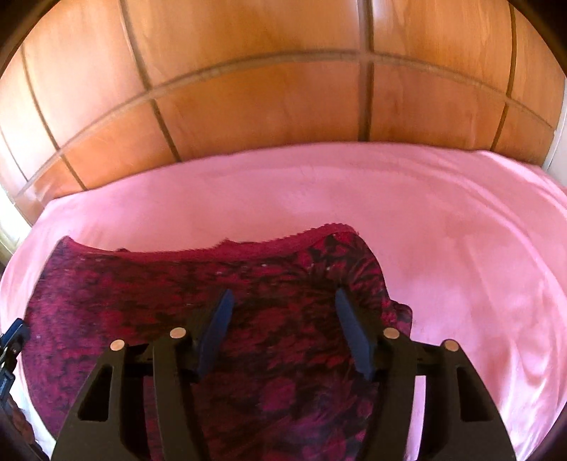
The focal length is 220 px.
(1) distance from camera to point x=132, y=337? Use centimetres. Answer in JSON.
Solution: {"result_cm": 10.5}
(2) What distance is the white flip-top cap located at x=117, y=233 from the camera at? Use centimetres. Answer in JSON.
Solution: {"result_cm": null}
